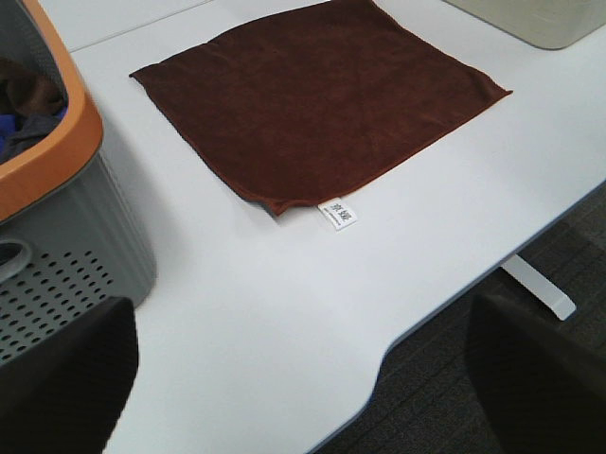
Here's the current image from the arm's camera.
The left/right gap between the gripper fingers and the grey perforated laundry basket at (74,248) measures 14.3 cm left.
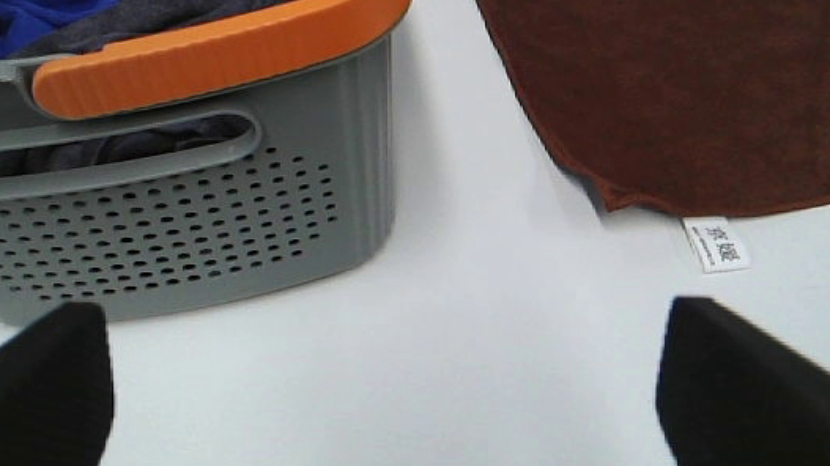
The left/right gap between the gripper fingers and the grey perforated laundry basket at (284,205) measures 4.3 cm left.
